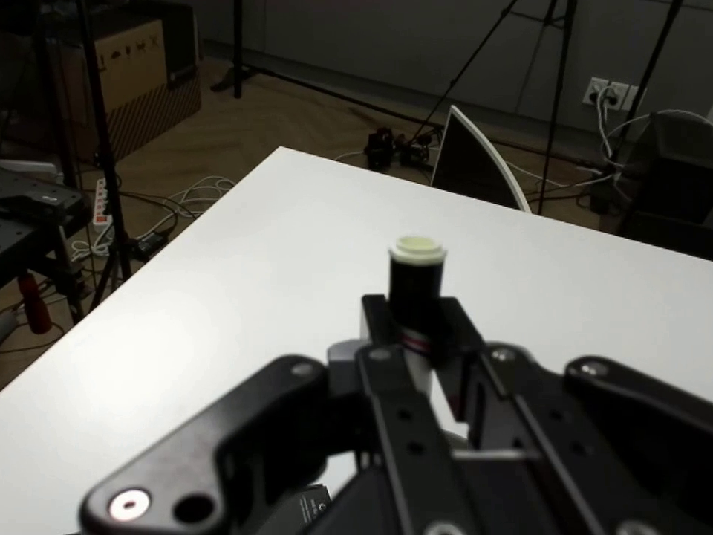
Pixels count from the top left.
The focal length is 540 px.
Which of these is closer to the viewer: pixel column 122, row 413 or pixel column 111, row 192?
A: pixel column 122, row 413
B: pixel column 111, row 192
A
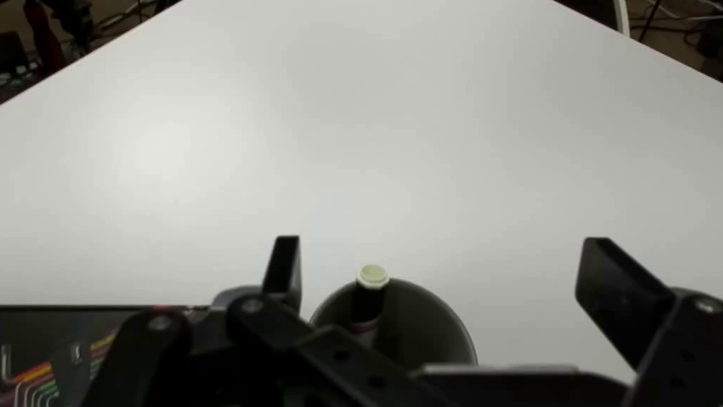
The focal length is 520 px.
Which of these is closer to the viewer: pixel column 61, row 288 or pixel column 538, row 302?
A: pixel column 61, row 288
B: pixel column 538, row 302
A
